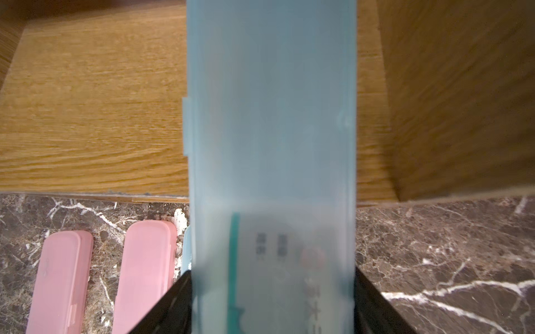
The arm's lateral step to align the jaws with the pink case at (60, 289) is 30.3 cm left.
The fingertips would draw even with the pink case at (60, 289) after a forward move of 10.7 cm.
